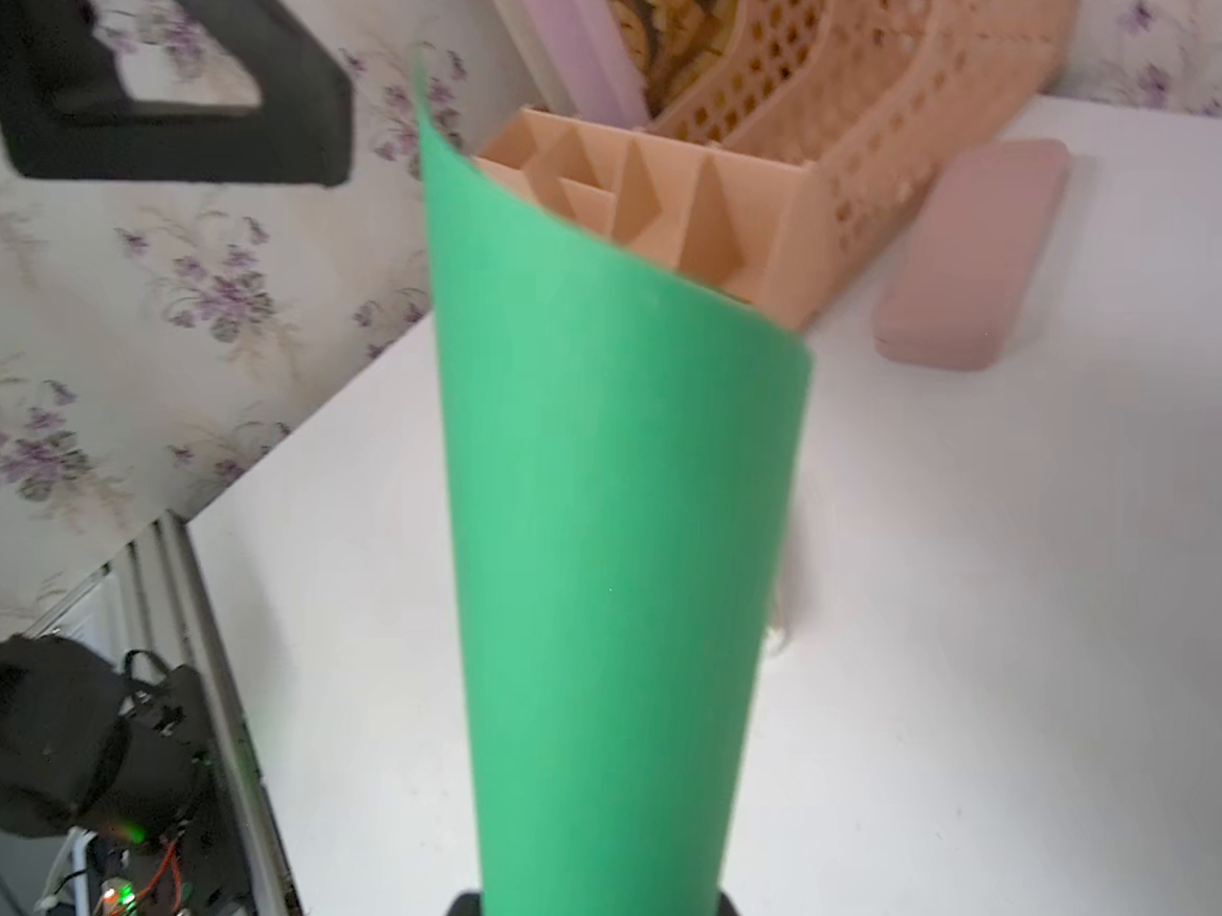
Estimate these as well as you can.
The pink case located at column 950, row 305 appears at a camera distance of forty-one centimetres.
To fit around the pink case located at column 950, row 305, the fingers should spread eight centimetres.
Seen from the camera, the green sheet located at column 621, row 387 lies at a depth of five centimetres.
